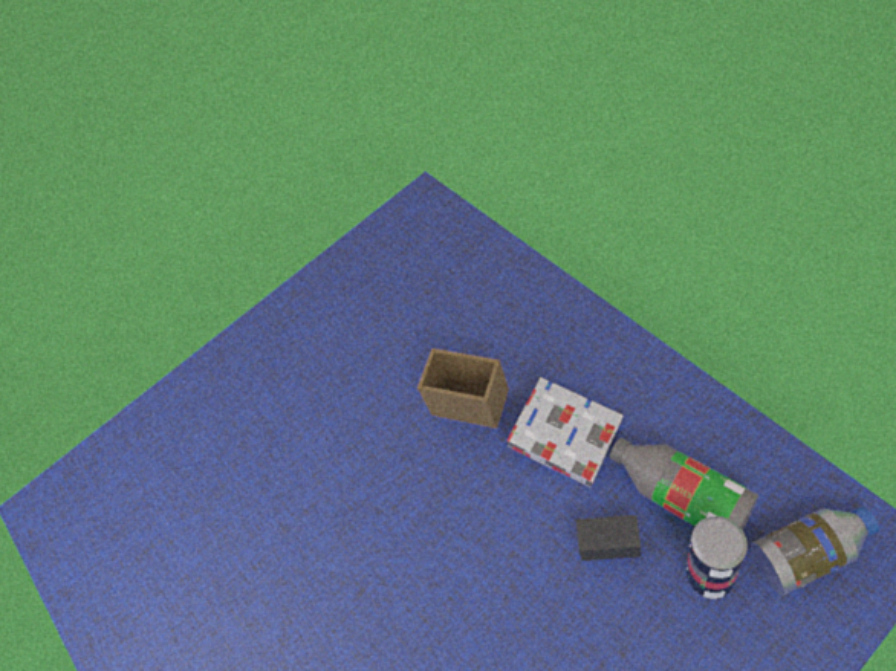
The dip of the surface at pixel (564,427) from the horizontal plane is 9°.
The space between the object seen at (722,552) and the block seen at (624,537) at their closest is 2.1 in.
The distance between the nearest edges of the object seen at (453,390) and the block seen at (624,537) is 6.8 in.
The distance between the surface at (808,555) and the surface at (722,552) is 4.8 in.
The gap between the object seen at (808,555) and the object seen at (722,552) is 1.0 in.
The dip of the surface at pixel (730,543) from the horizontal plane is 0°.
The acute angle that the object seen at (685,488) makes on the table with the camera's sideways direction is 38°.
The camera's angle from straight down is 34°.
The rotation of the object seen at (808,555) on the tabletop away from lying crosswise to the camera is 20°.
